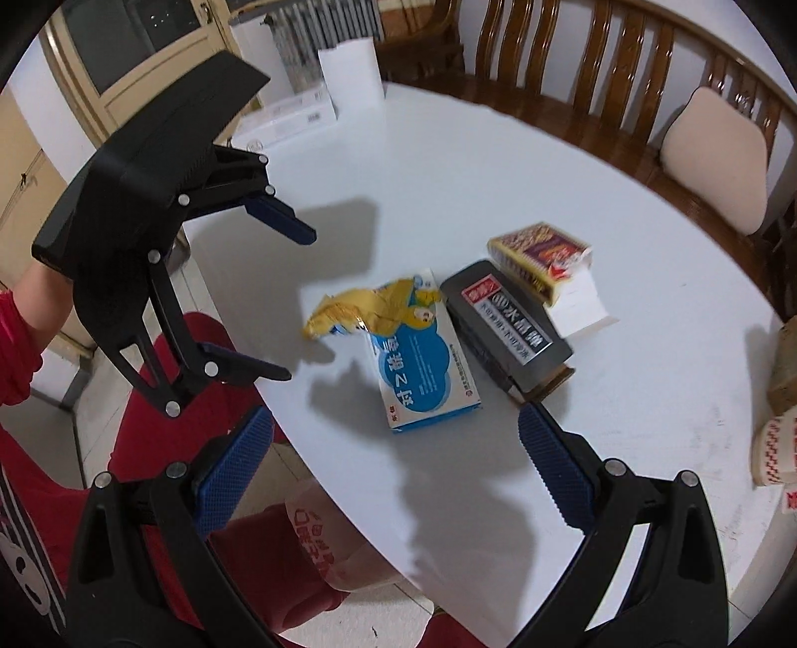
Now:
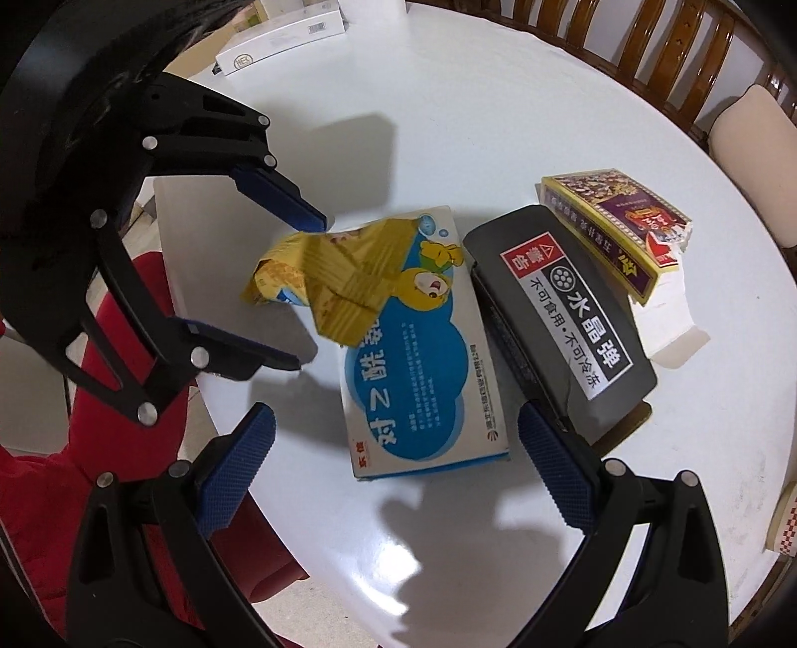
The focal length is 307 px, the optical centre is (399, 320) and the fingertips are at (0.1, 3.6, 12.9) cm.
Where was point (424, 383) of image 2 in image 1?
[425, 367]
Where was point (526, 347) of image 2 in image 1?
[482, 342]
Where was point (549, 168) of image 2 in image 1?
[497, 229]
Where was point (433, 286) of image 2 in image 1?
[425, 315]
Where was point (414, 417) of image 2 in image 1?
[422, 387]
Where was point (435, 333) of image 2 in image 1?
[428, 340]
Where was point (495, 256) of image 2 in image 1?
[458, 294]
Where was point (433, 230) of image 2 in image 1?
[421, 283]
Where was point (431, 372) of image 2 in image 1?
[428, 361]
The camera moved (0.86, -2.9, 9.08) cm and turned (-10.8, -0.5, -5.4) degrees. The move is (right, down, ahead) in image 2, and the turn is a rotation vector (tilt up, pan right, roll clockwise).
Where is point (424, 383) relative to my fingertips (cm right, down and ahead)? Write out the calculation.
Same point in image 1: (425, 367)
Lens distortion: small
Without the rotation = (425, 367) rotated by (10.8, 0.5, 5.4) degrees = (426, 311)
Shift in y = 311 - 383 = -72 px
Pixels from centre = 311 - 320 = -9 px
Depth = (focal length * move down - pixels from centre * move ahead) / shift = (307 * (-2.9) - (-9) * 9.08) / (-72) = (-890.3 - (-81.72)) / (-72) = -808.58 / (-72) = 11.2 cm
Right of the camera = (x - centre x) * depth / focal length = (424 - 399) * 11.2 / 307 = 0.9 cm
Down from the camera = (y - centre y) * depth / focal length = (383 - 320) * 11.2 / 307 = 2.3 cm
From the fingertips = (right, down, depth) - fingertips = (0.9, 2.3, 11.2) - (0.1, 3.6, 12.9) = (0.8, -1.3, -1.7) cm
Is that point where the fingertips would close? maybe
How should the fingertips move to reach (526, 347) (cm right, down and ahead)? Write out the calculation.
Same point in image 1: (482, 342)
Lens distortion: small
Without the rotation = (482, 342) rotated by (10.8, 0.5, 5.4) degrees = (485, 292)
Shift in y = 292 - 347 = -55 px
Pixels from centre = 292 - 320 = -28 px
Depth = (focal length * move down - pixels from centre * move ahead) / shift = (307 * (-2.9) - (-28) * 9.08) / (-55) = (-890.3 - (-254.24)) / (-55) = -636.06 / (-55) = 11.6 cm
Right of the camera ~ 5.1 cm
Down from the camera ~ 1.1 cm
From the fingertips = (right, down, depth) - fingertips = (5.1, 1.1, 11.6) - (0.1, 3.6, 12.9) = (5.0, -2.5, -1.3) cm
Is that point where the fingertips would close? no
